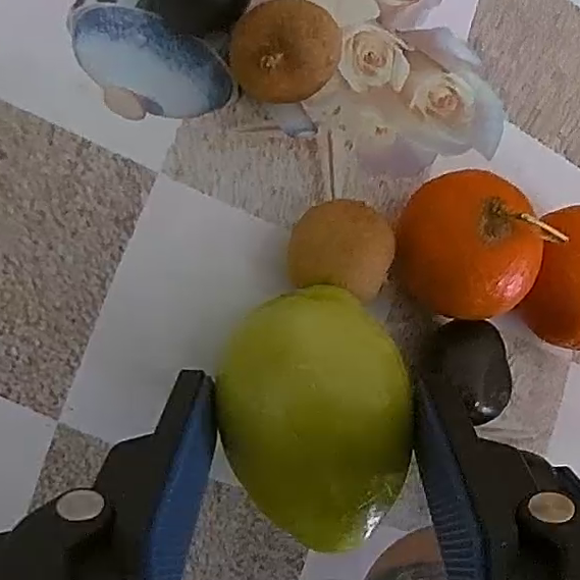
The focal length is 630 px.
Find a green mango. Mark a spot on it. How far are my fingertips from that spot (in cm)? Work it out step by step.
Where the fingertips would meet: at (306, 386), depth ≈ 13.1 cm
Green mango: at (315, 420), depth ≈ 10.6 cm
Forward = object depth - fingertip depth = 10.6 - 13.1 = -2.5 cm
Right of the fingertips ≈ 0.2 cm
Down from the fingertips ≈ 0.0 cm
Straight-line distance = sqrt(forward^2 + right^2 + down^2) = sqrt((-2.5)^2 + 0.2^2 + 0.0^2) = 2.5 cm
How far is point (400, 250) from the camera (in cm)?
14.7
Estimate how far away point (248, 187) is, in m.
0.15
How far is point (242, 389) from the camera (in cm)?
11.2
